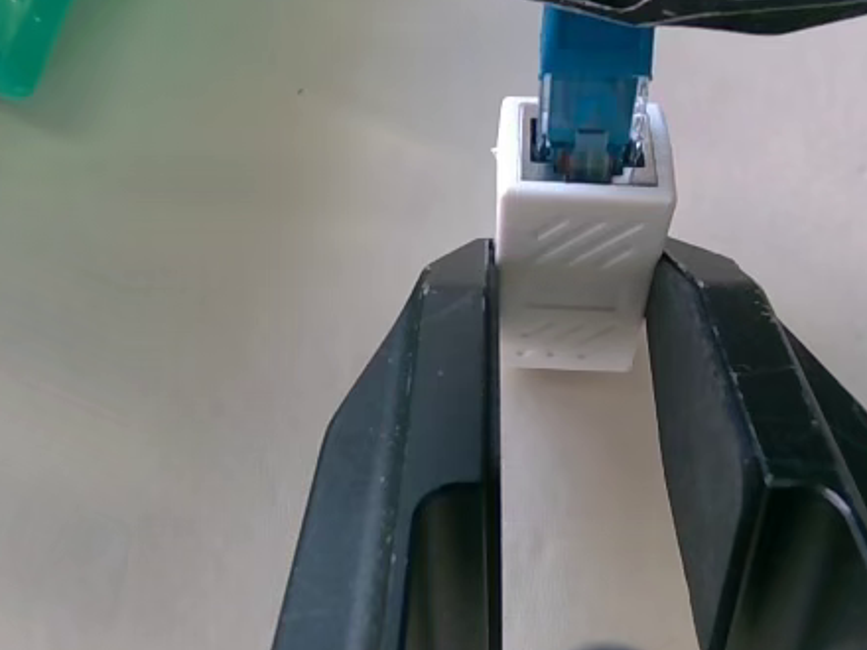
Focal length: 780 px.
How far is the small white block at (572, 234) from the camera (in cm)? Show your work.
Real span ≈ 1.9 cm
Opposite edges: (497, 233), (667, 237)
Span in pixels = √((667 − 497)² + (237 − 233)²) = 170 px
Depth = focal length × real span ÷ span in pixels = 780 × 1.9 ÷ 170 = 8.7 cm
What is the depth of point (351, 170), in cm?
12.8
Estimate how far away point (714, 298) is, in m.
0.080
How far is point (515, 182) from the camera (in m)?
0.085
